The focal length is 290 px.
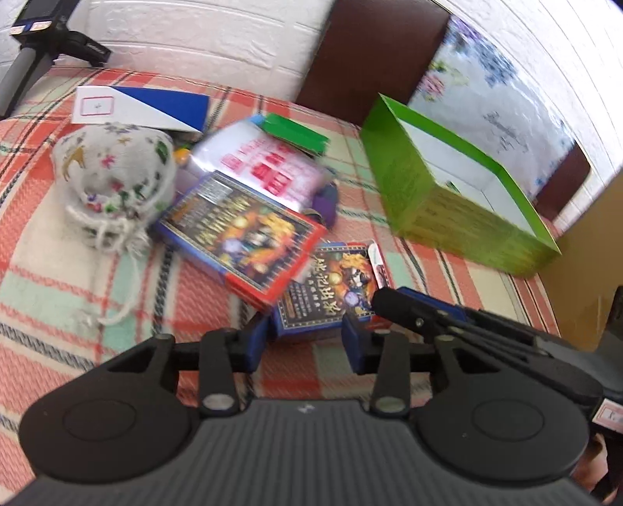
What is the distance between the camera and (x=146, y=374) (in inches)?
2.66

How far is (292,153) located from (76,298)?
18.3cm

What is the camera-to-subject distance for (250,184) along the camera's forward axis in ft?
0.649

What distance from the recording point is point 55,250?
0.427 feet

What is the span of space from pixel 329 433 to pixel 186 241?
12.9 centimetres

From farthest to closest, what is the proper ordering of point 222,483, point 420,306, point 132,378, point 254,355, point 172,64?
point 172,64 → point 420,306 → point 254,355 → point 132,378 → point 222,483

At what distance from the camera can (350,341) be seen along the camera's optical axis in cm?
11.5

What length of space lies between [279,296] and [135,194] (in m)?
0.092

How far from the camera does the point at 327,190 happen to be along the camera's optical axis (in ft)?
0.731

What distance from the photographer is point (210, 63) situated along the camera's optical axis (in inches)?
13.60

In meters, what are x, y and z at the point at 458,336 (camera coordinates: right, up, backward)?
(0.066, -0.037, -0.109)

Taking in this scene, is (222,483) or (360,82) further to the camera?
(360,82)

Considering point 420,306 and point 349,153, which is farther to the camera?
point 349,153

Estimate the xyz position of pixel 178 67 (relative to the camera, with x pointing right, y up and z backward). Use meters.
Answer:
(-0.186, 0.274, -0.340)

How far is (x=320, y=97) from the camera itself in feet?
1.294

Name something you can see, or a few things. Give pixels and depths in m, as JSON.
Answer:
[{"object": "pink-printed packet", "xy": [265, 167], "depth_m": 0.204}, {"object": "small card box", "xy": [331, 300], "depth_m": 0.162}, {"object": "patterned drawstring pouch", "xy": [113, 175], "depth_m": 0.126}, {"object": "open green box", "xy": [460, 202], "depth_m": 0.225}, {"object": "large card box", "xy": [241, 238], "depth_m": 0.157}, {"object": "flat green box", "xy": [296, 130], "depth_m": 0.225}]

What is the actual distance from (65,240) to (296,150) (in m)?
0.184

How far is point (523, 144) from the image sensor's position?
454mm
